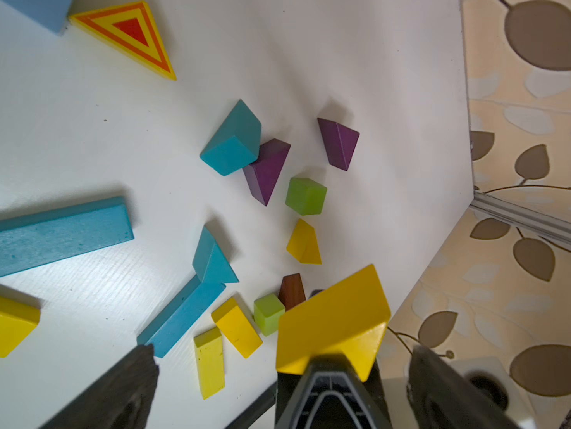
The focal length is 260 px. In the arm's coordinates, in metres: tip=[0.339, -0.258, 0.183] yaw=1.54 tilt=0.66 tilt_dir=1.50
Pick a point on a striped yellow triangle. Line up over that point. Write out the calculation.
Striped yellow triangle: at (131, 37)
Going straight down, the gripper lands at: (156, 197)
Error right in the image ~ 0.001 m
Error up in the image ~ 0.102 m
Image right, in the arm's axes = (cos(yaw), sin(yaw)) = (cos(1.54), sin(1.54)) = (0.031, 1.000)
Image up, in the arm's axes = (-sin(yaw), cos(yaw)) = (-1.000, 0.031)
Move = error right * image right + error up * image up = 0.001 * (0.031, 1.000) + 0.102 * (-1.000, 0.031) = (-0.102, 0.004) m
Target = tip + move = (0.339, -0.258) + (-0.102, 0.004) = (0.237, -0.254) m
Length of the move = sqrt((-0.102)**2 + 0.004**2) = 0.102 m
Already lined up (within 0.02 m)? 0.102 >= 0.02, so no
